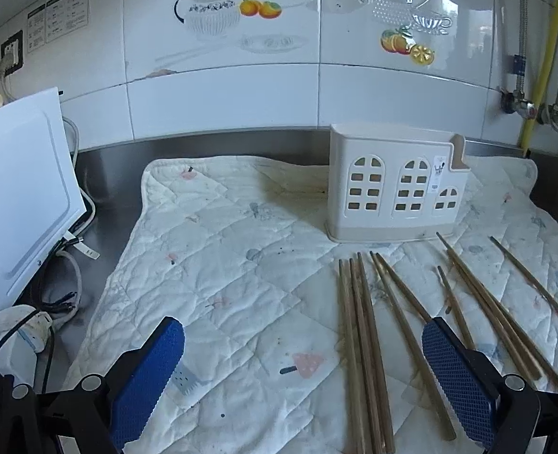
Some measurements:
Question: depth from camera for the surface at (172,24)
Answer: Maybe 37.4 cm.

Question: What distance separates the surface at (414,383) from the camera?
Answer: The camera is 20.3 cm from the surface at (414,383).

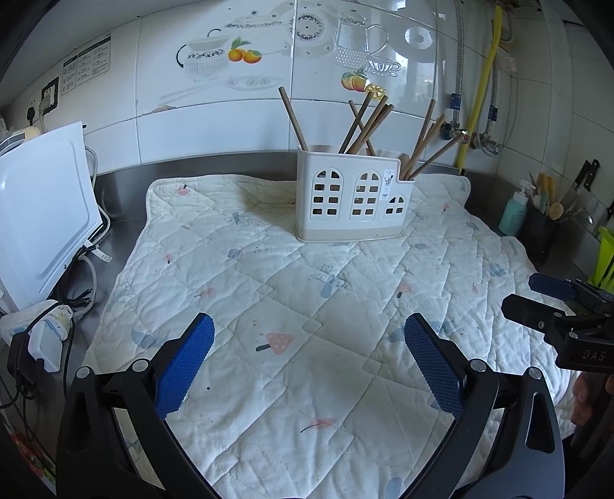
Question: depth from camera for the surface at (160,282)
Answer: Maybe 27.0 cm.

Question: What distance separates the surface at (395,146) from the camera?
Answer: The camera is 48.4 cm from the surface at (395,146).

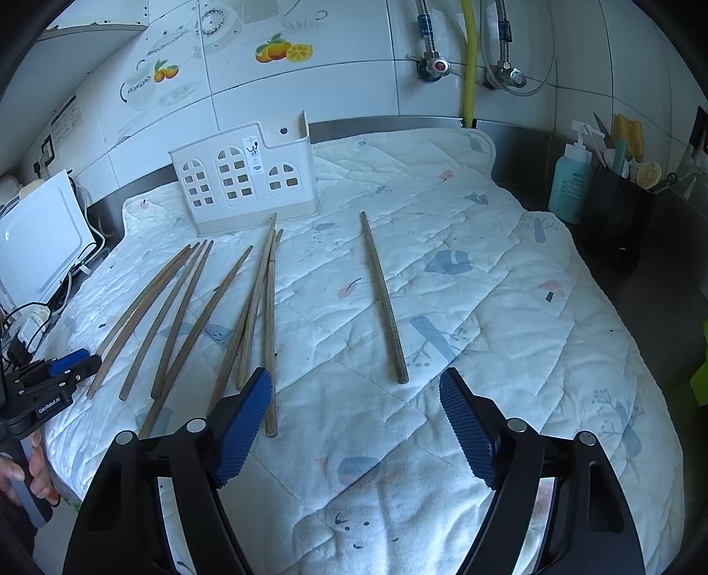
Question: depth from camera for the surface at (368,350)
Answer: Maybe 17.7 cm.

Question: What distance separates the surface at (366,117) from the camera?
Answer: The camera is 39.0 cm from the surface at (366,117).

